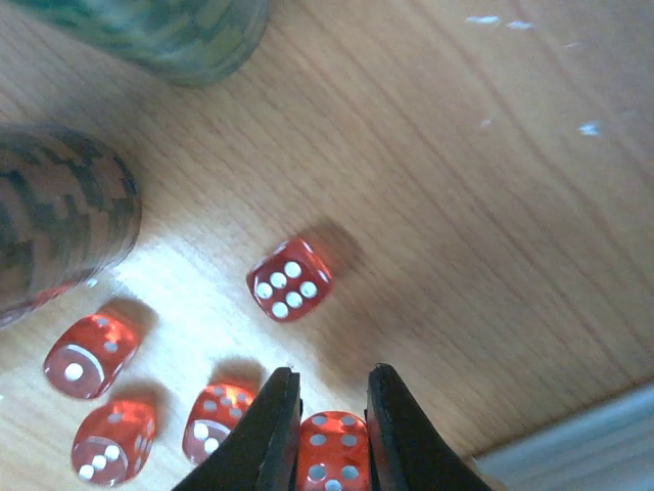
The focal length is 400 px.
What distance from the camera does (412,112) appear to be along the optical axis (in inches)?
3.88

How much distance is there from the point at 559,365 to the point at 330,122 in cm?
9.2

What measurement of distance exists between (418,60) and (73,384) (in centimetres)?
11.7

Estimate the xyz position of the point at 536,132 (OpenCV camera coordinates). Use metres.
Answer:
(0.052, -0.028, 0.099)

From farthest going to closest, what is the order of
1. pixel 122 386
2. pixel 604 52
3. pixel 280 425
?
1. pixel 122 386
2. pixel 604 52
3. pixel 280 425

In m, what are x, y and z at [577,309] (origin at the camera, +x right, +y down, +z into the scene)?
(0.068, 0.018, 0.108)

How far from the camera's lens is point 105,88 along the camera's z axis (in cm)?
9.9

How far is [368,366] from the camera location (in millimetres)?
113

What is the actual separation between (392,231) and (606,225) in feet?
0.182

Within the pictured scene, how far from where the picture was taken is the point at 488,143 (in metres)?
0.100

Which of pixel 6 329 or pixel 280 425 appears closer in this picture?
pixel 280 425

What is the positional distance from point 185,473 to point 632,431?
130 millimetres

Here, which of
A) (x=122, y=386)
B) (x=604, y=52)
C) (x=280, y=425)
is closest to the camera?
(x=280, y=425)

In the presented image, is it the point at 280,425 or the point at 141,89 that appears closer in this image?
the point at 280,425

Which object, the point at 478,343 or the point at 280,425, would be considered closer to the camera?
the point at 280,425

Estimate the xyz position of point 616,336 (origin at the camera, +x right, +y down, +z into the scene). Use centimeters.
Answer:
(8.0, 2.5, 11.0)

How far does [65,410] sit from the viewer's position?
11.8cm

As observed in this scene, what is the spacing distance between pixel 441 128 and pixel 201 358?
0.090 m

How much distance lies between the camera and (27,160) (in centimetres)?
7.0

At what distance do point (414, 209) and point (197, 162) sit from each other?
5.7 centimetres

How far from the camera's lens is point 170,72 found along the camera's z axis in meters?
0.082

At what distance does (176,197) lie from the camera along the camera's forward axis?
0.343 feet

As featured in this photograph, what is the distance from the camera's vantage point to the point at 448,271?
0.351 feet
